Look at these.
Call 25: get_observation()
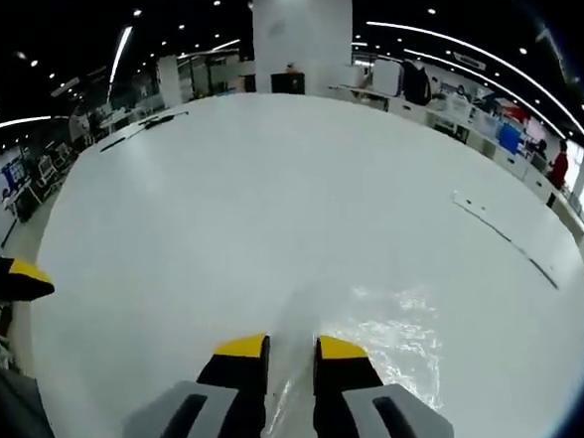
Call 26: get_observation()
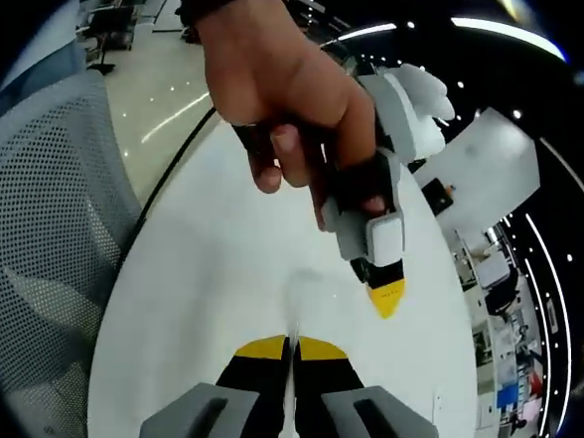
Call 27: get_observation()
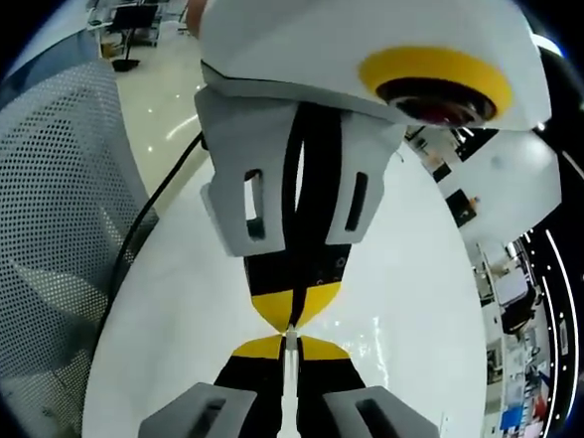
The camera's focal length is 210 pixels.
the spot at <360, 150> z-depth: 8.0 cm
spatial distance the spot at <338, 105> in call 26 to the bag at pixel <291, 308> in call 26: 21.3 cm
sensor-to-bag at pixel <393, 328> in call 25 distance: 12.7 cm
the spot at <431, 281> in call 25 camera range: 15.6 cm
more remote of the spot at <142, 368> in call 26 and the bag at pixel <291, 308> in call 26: the bag at pixel <291, 308> in call 26
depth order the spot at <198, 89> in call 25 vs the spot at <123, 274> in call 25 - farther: the spot at <198, 89> in call 25
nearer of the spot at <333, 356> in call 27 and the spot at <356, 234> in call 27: the spot at <333, 356> in call 27
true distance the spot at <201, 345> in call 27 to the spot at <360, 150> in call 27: 18.2 cm
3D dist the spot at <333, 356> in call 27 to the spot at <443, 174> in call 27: 315.0 cm
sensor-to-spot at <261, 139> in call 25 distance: 41.8 cm
